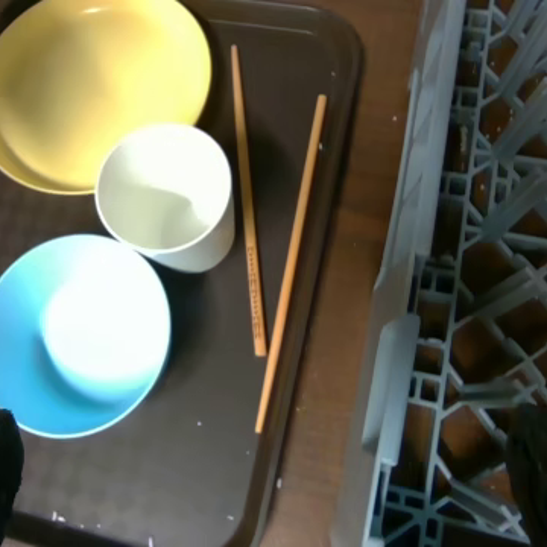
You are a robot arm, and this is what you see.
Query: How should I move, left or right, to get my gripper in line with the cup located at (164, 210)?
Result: left
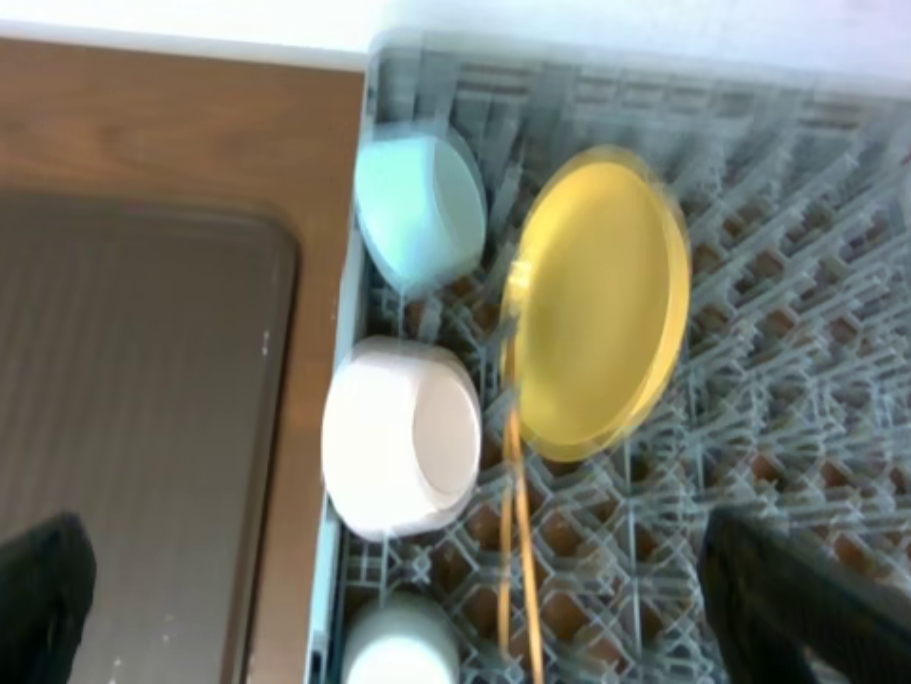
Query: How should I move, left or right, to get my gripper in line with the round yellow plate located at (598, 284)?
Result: right
